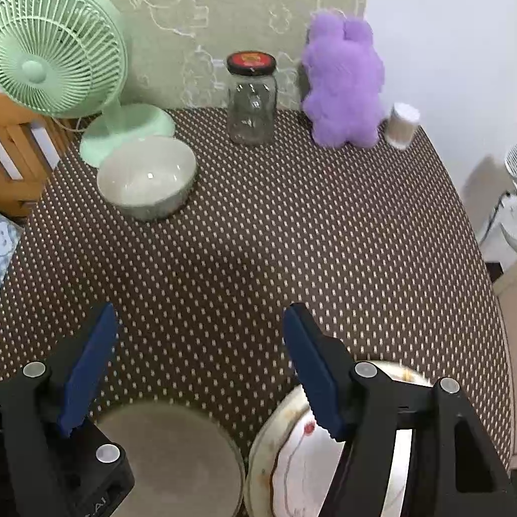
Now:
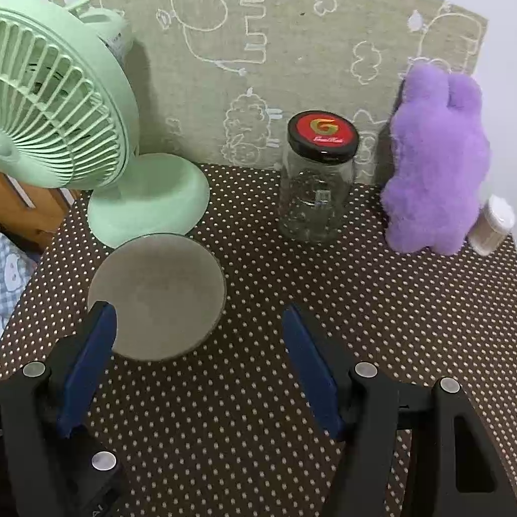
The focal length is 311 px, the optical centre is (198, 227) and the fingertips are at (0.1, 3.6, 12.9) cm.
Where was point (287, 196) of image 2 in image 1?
[232, 111]
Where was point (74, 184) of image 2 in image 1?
[85, 103]
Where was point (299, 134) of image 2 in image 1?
[234, 63]
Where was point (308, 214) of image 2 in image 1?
[248, 120]
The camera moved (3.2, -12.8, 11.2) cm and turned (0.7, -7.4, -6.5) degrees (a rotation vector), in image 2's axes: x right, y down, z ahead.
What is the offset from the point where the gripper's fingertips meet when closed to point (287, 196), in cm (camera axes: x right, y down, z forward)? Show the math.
In image 1: (232, 111)
Lens distortion: too large to triangulate
Depth: about 31.0 cm
Right of the camera: about 9.2 cm
Down from the camera: about -3.2 cm
From the fingertips = (right, down, depth) - fingertips = (9.2, -3.2, 31.0) - (0.1, 3.6, 12.9) = (9.1, -6.8, 18.1) cm
Between the fingers? no
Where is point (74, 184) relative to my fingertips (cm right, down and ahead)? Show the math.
In image 1: (85, 103)
Lens distortion: too large to triangulate
Depth: about 25.9 cm
Right of the camera: about -11.0 cm
Down from the camera: about -3.8 cm
From the fingertips = (right, down, depth) - fingertips = (-11.0, -3.8, 25.9) - (0.1, 3.6, 12.9) = (-11.1, -7.4, 13.0) cm
Between the fingers? no
